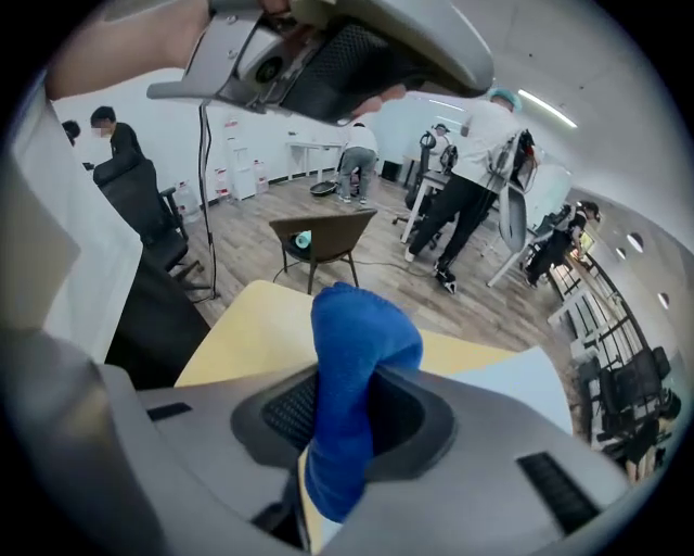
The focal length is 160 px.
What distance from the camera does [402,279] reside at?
142.6cm

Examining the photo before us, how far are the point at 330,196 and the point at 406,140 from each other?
2958 millimetres

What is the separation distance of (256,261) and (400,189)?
366.8cm

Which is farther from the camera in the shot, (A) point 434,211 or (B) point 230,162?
(B) point 230,162

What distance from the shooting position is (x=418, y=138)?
317.0 centimetres

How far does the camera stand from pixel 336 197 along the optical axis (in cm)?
251.2

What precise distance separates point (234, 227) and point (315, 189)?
141.0cm

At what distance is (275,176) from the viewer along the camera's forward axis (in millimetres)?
2735

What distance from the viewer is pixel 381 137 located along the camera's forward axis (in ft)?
11.80

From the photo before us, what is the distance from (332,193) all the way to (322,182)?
256 millimetres

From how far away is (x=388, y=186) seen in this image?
362.6 centimetres

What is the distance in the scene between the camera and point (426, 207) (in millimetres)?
1698

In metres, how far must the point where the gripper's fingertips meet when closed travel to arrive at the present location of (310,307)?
0.14

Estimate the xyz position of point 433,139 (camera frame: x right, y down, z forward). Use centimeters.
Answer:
(85.8, -142.9, 125.7)

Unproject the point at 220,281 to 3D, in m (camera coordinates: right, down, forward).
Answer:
(-1.026, 0.021, 1.105)

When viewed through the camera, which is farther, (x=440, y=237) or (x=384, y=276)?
(x=440, y=237)

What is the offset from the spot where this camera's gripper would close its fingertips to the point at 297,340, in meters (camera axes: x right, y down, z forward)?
(-0.062, 0.029, 0.098)

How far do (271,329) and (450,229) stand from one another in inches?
117.62

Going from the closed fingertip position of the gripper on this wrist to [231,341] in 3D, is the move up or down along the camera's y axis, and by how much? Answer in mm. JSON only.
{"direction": "down", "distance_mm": 33}

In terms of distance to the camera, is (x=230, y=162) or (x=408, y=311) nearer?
(x=408, y=311)

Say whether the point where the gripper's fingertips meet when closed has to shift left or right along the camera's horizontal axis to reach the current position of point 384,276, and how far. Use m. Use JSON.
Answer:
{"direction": "right", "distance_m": 0.316}

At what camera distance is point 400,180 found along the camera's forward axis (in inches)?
159.01

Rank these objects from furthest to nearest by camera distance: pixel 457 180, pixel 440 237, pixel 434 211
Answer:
pixel 440 237
pixel 434 211
pixel 457 180

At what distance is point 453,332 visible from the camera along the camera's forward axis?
3.598 feet

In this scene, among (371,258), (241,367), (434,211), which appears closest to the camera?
(241,367)

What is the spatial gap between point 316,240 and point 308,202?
1.89m

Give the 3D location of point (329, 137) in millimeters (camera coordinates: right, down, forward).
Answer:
(-469, -3284, 3067)
